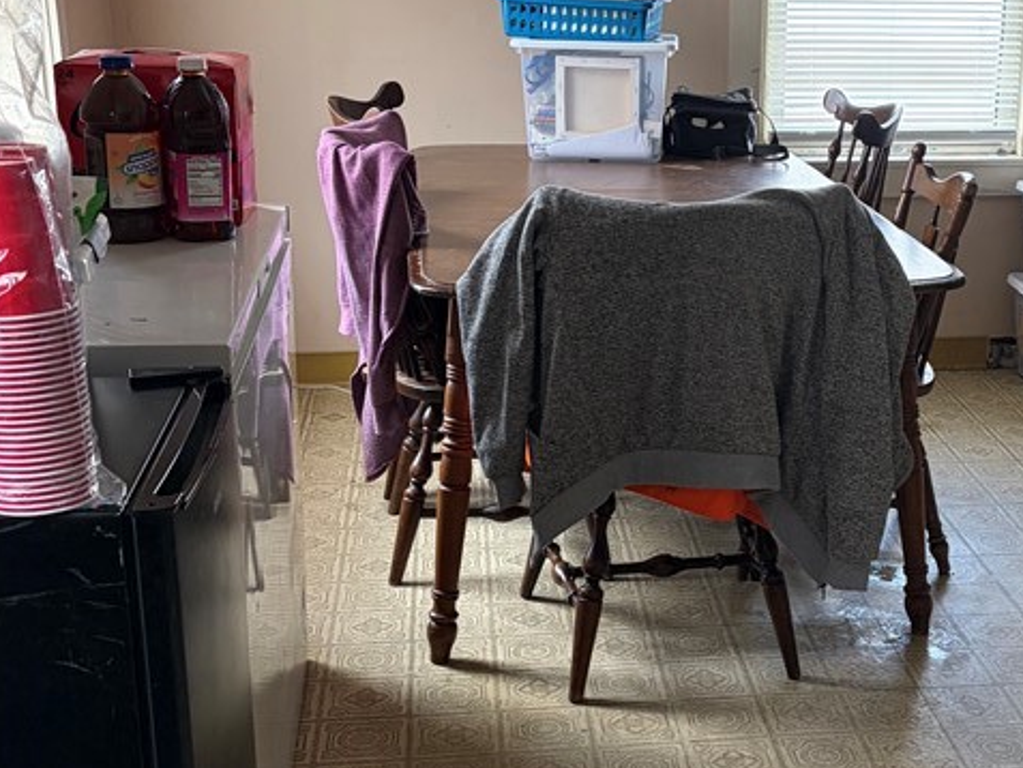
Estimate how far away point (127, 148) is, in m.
2.432
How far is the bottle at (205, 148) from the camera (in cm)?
257.2
